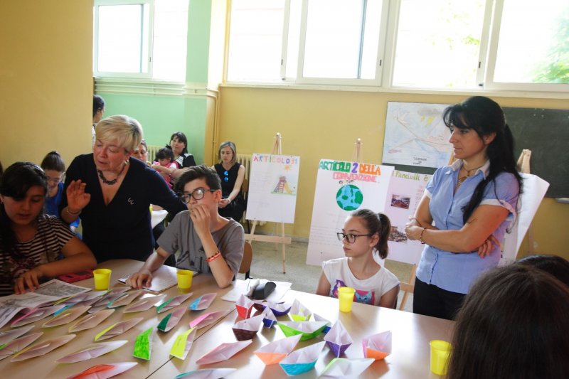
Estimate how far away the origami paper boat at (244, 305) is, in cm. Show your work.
Edges: (243, 294), (243, 319)
Actual span ≈ 9.0 cm
Span in the image = 319 - 294 = 25 px
Focal length ≈ 380 px
Distance = focal length * actual span / span in the image = 380 * 9.0 / 25 = 136.8 cm
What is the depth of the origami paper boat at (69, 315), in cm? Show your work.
Edges: (46, 327), (87, 305)
Actual span ≈ 15.9 cm
Span in the image = sqrt((87 - 46)^2 + (327 - 305)^2) = 47 px
Distance = focal length * actual span / span in the image = 380 * 15.9 / 47 = 128.6 cm
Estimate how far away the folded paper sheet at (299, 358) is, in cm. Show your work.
Edges: (279, 364), (323, 348)
Actual span ≈ 13.3 cm
Span in the image = sqrt((323 - 279)^2 + (364 - 348)^2) = 47 px
Distance = focal length * actual span / span in the image = 380 * 13.3 / 47 = 107.5 cm
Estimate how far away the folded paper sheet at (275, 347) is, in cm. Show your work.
Edges: (257, 356), (301, 335)
Actual span ≈ 14.4 cm
Span in the image = sqrt((301 - 257)^2 + (356 - 335)^2) = 49 px
Distance = focal length * actual span / span in the image = 380 * 14.4 / 49 = 111.7 cm
